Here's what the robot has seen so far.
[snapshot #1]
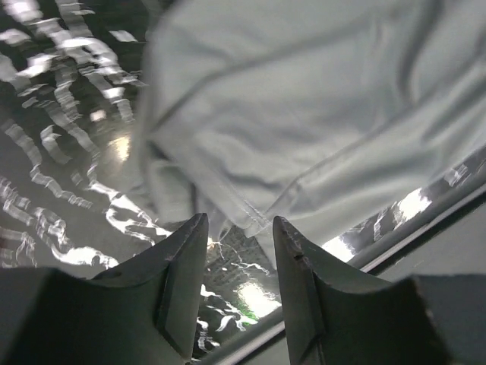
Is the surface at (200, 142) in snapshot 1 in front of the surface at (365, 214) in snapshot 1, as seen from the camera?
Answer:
yep
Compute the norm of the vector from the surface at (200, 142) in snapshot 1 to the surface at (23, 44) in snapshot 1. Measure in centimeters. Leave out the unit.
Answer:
13.4
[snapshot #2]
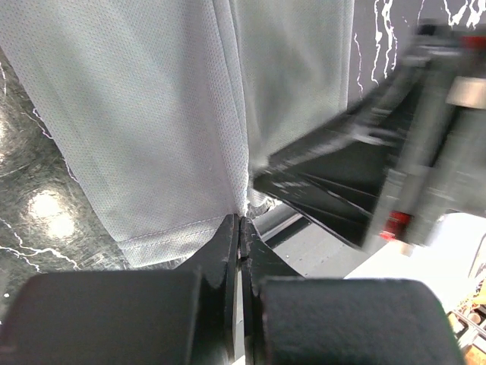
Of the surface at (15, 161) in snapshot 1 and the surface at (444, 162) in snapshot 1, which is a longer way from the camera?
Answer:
surface at (444, 162) in snapshot 1
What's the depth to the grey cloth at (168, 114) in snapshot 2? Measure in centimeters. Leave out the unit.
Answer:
17.1
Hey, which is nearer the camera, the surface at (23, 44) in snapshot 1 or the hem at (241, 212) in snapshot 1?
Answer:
surface at (23, 44) in snapshot 1
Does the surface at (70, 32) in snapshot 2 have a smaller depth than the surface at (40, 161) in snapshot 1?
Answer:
yep
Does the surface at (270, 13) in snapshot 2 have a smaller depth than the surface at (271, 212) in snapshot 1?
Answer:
yep
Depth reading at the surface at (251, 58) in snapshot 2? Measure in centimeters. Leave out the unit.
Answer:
18.8
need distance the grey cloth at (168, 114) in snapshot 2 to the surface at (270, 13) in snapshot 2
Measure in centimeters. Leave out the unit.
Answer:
8.9
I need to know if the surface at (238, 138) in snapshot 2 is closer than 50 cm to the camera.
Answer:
yep
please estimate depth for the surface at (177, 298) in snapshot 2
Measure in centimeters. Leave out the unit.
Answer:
4.2
